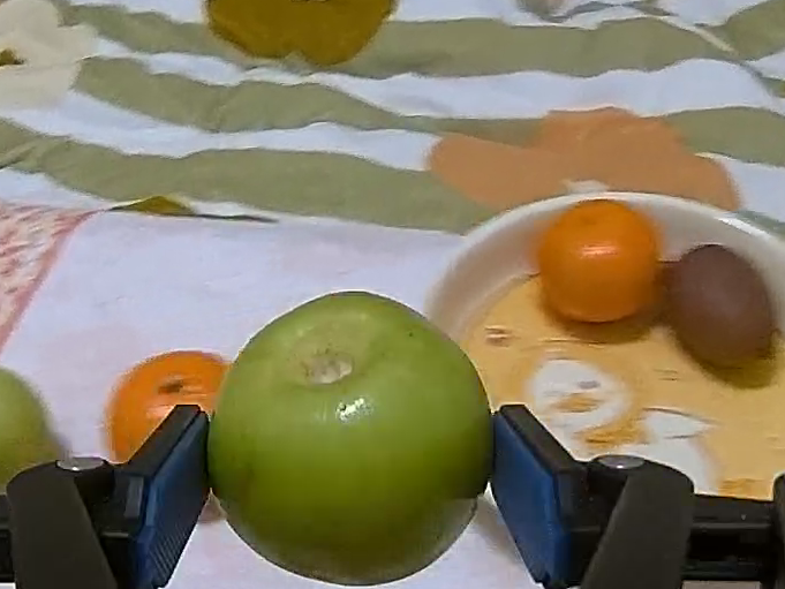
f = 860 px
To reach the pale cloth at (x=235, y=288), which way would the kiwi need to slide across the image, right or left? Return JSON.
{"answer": "left"}
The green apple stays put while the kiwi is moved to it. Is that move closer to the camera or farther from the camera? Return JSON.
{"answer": "closer"}
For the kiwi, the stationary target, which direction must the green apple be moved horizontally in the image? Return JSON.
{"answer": "right"}
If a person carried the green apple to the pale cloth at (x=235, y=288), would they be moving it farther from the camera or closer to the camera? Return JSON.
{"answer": "farther"}
